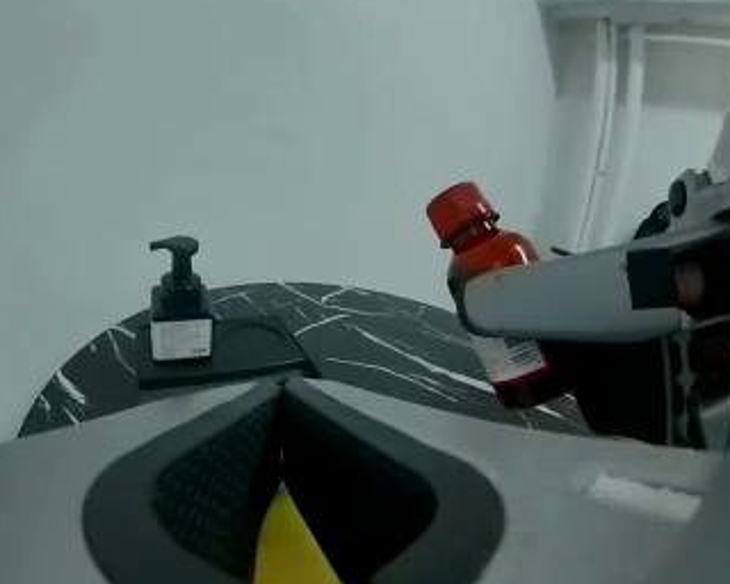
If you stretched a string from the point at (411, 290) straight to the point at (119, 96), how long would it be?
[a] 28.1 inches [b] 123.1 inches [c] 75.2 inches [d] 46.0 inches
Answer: d
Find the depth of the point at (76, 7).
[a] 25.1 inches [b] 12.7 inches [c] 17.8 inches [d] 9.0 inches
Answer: b
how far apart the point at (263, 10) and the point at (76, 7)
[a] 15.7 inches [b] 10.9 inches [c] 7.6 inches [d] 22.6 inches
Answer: a
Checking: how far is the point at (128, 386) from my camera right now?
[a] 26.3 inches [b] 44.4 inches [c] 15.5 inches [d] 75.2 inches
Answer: c
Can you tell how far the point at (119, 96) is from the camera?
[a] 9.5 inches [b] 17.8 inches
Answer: b
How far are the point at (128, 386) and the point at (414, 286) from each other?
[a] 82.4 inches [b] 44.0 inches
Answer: b
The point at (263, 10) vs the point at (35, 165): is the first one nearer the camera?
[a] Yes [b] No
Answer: b
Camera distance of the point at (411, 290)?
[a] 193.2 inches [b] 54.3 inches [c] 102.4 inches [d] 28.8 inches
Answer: b
